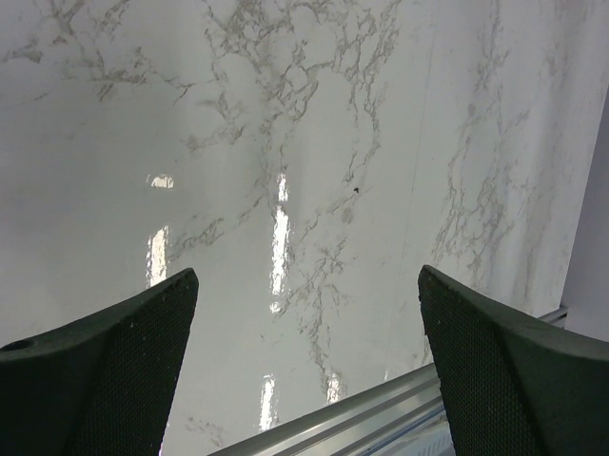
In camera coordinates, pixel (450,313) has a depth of one hundred fourteen millimetres.
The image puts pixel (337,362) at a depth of three hundred twenty-one millimetres.
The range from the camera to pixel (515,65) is four hundred eighteen millimetres.
